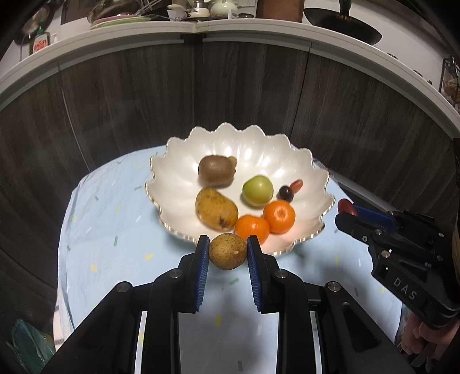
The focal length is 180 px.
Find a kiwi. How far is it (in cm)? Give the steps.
Location: (216, 170)
Opposite edges: (198, 170), (235, 170)
Size in the image = 235 − 198 = 37 px
True size ≈ 6.1 cm
Distance = focal length × true size ÷ size in the image = 180 × 6.1 ÷ 37 = 29.7 cm
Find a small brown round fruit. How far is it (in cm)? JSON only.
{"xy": [227, 248], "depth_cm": 10.4}
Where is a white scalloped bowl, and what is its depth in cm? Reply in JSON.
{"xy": [173, 188], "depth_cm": 27.4}
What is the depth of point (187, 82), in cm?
52.0
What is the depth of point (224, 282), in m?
0.202
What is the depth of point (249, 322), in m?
0.167
